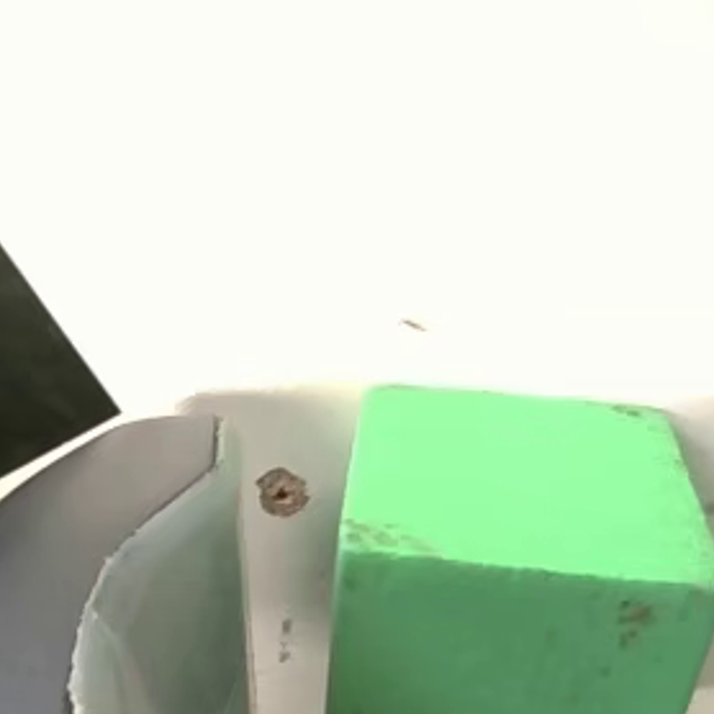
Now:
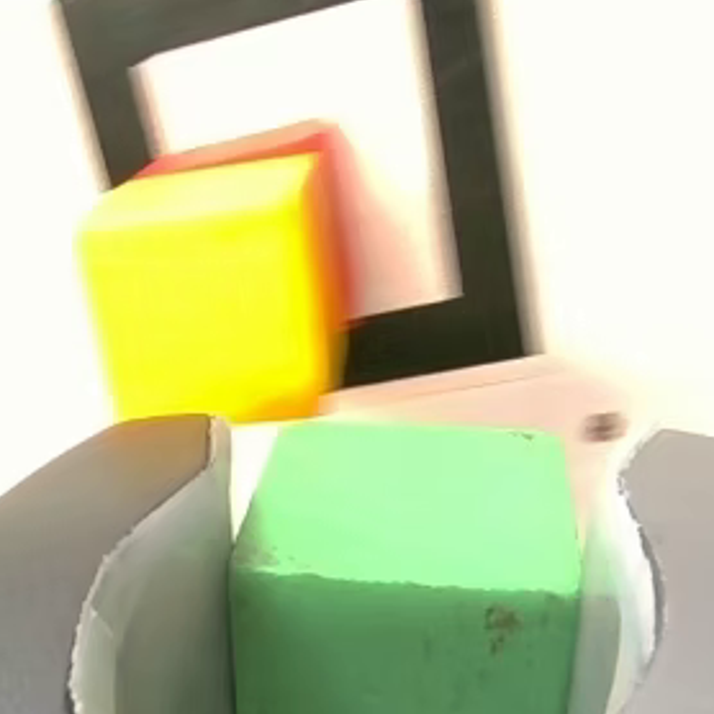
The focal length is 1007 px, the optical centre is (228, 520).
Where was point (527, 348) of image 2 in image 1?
[103, 405]
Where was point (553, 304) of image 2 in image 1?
[102, 327]
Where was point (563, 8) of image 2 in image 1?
out of view
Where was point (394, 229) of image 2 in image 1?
out of view
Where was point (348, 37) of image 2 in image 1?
out of view
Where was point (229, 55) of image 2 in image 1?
out of view
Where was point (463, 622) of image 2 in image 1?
moved
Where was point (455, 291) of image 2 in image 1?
out of view
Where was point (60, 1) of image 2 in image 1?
out of view
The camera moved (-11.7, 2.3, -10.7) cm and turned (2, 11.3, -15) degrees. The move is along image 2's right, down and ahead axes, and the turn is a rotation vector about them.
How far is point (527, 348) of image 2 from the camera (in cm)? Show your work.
Match in image 1: (103, 405)
Lens distortion: small
Corrected for the turn = (103, 405) rotated by (-2, -11.3, 15) degrees = (-72, 380)
Parallax in x = -72 - 527 = -599 px
Pixels from centre = -72 - 228 = -300 px
Depth = (focal length × move right - pixels from centre × move ahead) / parallax = (1007 × (-11.7) - (-300) × (-10.7)) / (-599) = (-11781.9 - 3210) / (-599) = -14991.9 / (-599) = 25.0 cm
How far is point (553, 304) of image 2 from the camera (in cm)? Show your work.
Match in image 1: (102, 327)
Lens distortion: small
Corrected for the turn = (102, 327) rotated by (-2, -11.3, 15) degrees = (-51, 303)
Parallax in x = -51 - 553 = -604 px
Pixels from centre = -51 - 228 = -279 px
Depth = (focal length × move right - pixels from centre × move ahead) / parallax = (1007 × (-11.7) - (-279) × (-10.7)) / (-604) = (-11781.9 - 2985.3) / (-604) = -14767.2 / (-604) = 24.4 cm
